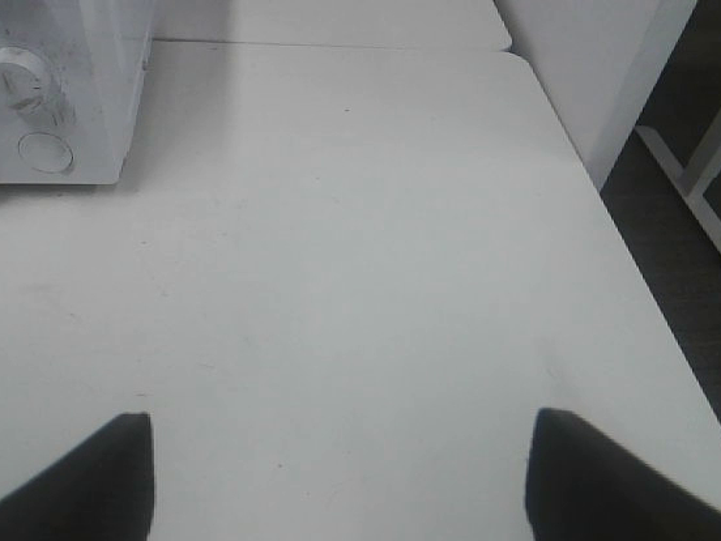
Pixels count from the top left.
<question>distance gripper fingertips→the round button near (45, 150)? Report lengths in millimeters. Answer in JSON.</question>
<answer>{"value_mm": 437}</answer>
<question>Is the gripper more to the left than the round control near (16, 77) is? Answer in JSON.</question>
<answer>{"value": false}</answer>
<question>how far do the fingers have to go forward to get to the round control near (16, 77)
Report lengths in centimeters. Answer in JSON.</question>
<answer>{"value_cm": 33.9}</answer>
